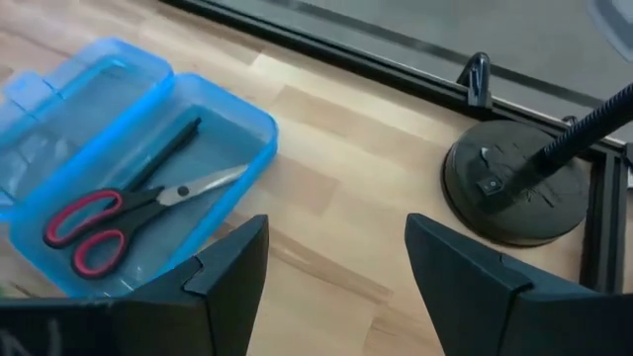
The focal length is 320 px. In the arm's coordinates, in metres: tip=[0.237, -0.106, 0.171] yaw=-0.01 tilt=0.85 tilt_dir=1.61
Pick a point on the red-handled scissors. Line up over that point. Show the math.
Red-handled scissors: pixel (115, 223)
Going straight down, the gripper lands at: (338, 302)
Error right in the picture ~ -0.195 m
Error up in the picture ~ 0.060 m
Picture right, in the arm's axes = (cos(yaw), sin(yaw)) = (cos(-0.01), sin(-0.01)) = (1.000, -0.010)
Picture up, in the arm's axes = (-sin(yaw), cos(yaw)) = (0.010, 1.000)
Move = error right * picture right + error up * picture up = -0.195 * (1.000, -0.010) + 0.060 * (0.010, 1.000) = (-0.194, 0.062) m
New position = tip + move = (0.237, -0.106) + (-0.194, 0.062) = (0.043, -0.044) m
Distance to move = sqrt((-0.194)**2 + 0.062**2) = 0.204 m
Already lined up (within 0.02 m)? 0.204 >= 0.02, so no
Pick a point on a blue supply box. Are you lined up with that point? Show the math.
Blue supply box: pixel (93, 117)
Going straight down, the gripper lands at: (338, 302)
Error right in the picture ~ -0.271 m
Error up in the picture ~ 0.193 m
Picture right, in the arm's axes = (cos(yaw), sin(yaw)) = (cos(-0.01), sin(-0.01)) = (1.000, -0.010)
Picture up, in the arm's axes = (-sin(yaw), cos(yaw)) = (0.010, 1.000)
Move = error right * picture right + error up * picture up = -0.271 * (1.000, -0.010) + 0.193 * (0.010, 1.000) = (-0.269, 0.196) m
New position = tip + move = (0.237, -0.106) + (-0.269, 0.196) = (-0.032, 0.090) m
Distance to move = sqrt((-0.269)**2 + 0.196**2) = 0.333 m
Lined up (within 0.02 m)? 0.333 >= 0.02, so no
